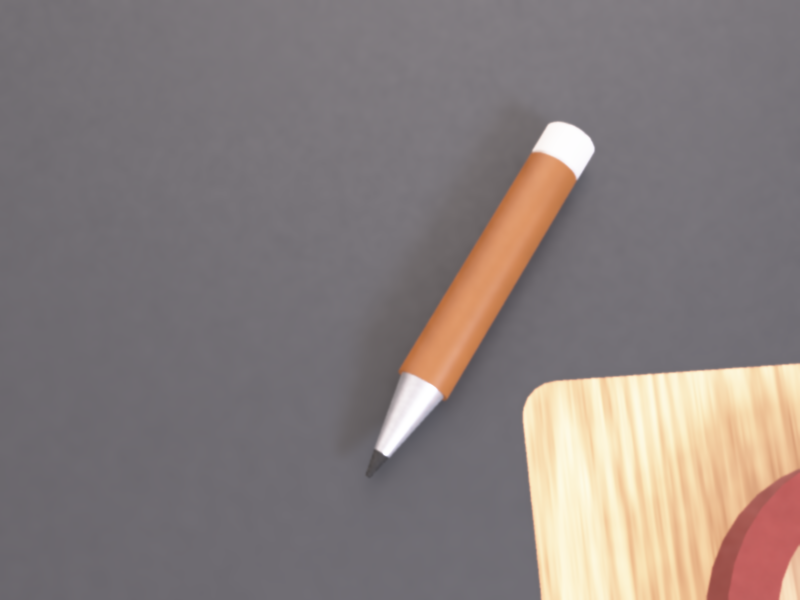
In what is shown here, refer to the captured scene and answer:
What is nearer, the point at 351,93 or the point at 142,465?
the point at 142,465

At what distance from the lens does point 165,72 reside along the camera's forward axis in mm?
394

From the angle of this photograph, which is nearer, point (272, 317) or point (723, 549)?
point (723, 549)

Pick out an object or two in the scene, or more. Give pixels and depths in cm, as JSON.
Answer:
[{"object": "marker", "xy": [483, 283], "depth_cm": 35.6}]

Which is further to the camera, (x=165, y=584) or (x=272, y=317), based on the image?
(x=272, y=317)

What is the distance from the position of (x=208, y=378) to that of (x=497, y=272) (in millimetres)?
97

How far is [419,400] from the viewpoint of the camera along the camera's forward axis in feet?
1.144

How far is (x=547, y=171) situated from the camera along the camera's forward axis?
366 mm

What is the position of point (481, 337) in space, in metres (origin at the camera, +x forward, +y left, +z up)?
(0.358, -0.025, -0.012)

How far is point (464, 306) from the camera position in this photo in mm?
354

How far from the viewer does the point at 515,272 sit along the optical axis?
1.185ft

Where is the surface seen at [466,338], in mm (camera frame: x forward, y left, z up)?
(353, -20, -12)

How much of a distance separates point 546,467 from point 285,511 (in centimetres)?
8.2

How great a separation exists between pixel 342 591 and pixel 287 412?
0.189 feet

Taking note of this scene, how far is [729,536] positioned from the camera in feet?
1.136

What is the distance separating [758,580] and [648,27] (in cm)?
19.0

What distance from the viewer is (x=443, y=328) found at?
0.353m

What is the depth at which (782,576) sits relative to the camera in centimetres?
32.5
